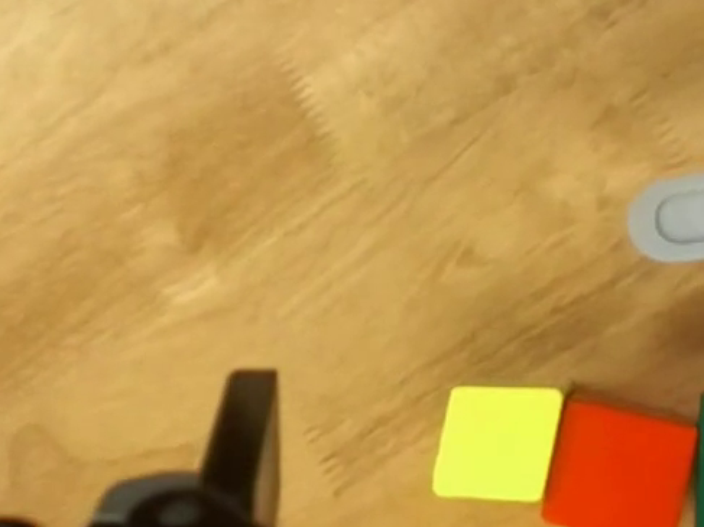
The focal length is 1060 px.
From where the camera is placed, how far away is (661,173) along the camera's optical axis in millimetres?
289

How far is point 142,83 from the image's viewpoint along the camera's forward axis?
0.33m

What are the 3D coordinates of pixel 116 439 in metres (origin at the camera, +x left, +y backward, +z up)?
(0.074, -0.334, -0.056)

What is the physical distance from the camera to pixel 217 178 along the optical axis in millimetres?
326

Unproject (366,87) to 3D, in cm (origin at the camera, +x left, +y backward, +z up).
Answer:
(-0.4, -31.4, 5.2)

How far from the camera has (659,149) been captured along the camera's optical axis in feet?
0.95

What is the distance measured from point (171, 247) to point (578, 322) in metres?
0.13

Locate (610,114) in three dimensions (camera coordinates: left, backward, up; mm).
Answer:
(-72, -293, 41)

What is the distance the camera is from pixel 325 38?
31.8cm

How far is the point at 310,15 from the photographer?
319 millimetres

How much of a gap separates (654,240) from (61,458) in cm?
20.2

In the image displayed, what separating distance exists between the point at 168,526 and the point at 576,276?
202 millimetres

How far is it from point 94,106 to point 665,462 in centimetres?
20.4

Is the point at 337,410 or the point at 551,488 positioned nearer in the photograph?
the point at 551,488

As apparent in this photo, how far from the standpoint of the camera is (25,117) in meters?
0.35

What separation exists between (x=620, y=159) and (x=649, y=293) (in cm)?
3.8

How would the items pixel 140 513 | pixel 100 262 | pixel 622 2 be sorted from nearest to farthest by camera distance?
1. pixel 140 513
2. pixel 622 2
3. pixel 100 262

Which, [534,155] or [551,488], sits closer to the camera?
[551,488]

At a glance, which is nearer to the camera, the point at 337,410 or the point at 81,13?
the point at 337,410

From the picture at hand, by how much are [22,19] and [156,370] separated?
12.3 cm

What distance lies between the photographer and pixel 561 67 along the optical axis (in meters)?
0.30

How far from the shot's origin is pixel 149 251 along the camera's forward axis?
13.07 inches

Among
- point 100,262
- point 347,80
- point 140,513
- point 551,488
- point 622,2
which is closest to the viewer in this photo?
point 140,513
